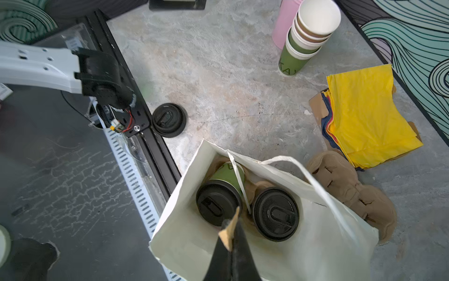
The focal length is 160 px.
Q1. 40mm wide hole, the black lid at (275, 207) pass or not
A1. Nope.

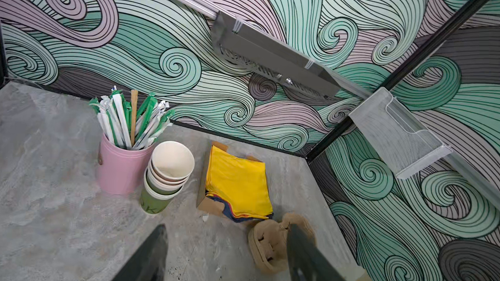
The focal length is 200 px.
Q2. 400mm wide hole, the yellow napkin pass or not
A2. Yep.

